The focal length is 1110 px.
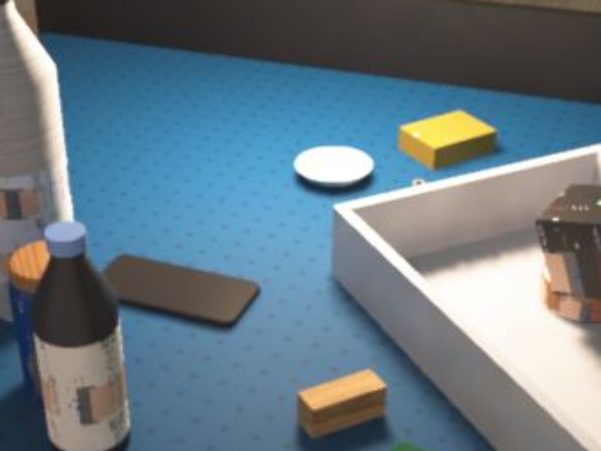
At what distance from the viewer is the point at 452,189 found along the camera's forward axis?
3.635ft

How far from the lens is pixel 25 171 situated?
3.098 ft

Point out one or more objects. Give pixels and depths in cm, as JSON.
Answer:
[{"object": "bottle", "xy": [80, 354], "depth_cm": 79.4}, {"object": "block", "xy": [341, 403], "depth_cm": 88.4}, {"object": "box", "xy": [447, 139], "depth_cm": 130.0}, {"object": "phone", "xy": [179, 290], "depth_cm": 105.9}]

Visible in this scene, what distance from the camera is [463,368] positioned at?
2.961 feet

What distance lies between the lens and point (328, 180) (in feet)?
4.06

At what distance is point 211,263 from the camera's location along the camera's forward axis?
1117 millimetres

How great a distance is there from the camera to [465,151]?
130.9cm

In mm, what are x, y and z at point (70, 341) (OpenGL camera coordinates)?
(-167, -84, -788)

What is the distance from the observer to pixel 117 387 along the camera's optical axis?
0.83m

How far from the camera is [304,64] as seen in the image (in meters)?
1.57

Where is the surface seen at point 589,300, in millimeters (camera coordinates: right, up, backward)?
(253, -68, -1013)
